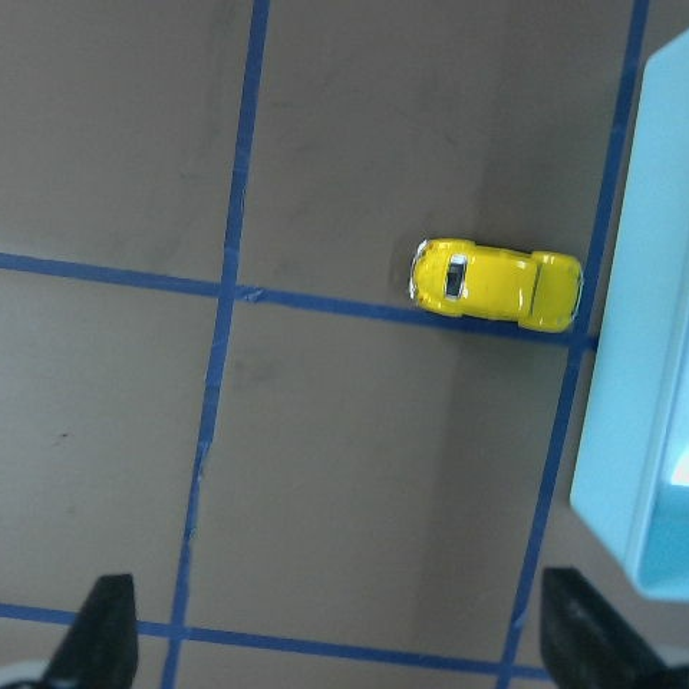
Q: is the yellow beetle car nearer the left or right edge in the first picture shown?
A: right
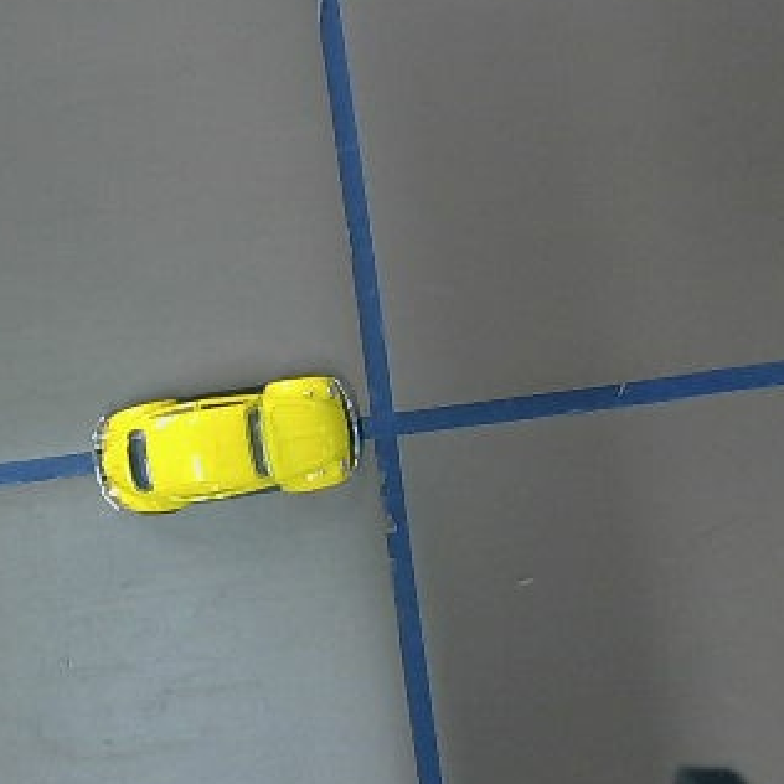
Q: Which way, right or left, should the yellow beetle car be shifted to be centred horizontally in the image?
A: right
